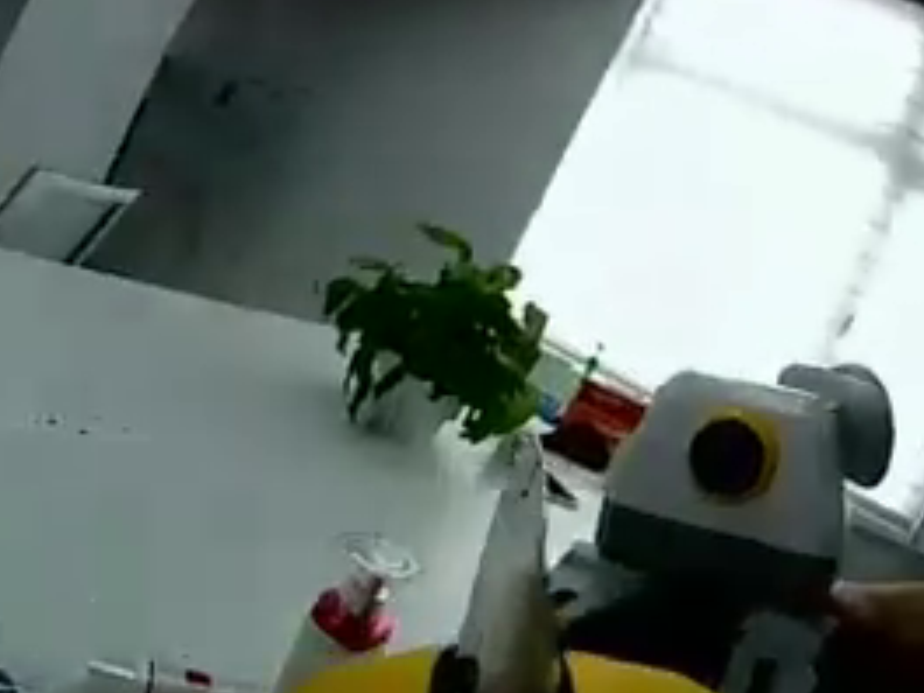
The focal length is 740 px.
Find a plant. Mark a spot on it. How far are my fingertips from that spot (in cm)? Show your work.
Where the fingertips would meet: pixel (489, 605), depth ≈ 12.4 cm
Plant: pixel (453, 337), depth ≈ 113.5 cm
Forward = object depth - fingertip depth = 113.5 - 12.4 = 101.1 cm
Right of the fingertips ≈ -7.6 cm
Down from the fingertips ≈ -2.3 cm
Distance = √(forward² + right² + down²) = √(101.1² + (-7.6)² + (-2.3)²) = 101.4 cm
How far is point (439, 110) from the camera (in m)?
3.036
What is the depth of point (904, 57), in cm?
243.1
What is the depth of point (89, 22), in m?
2.461
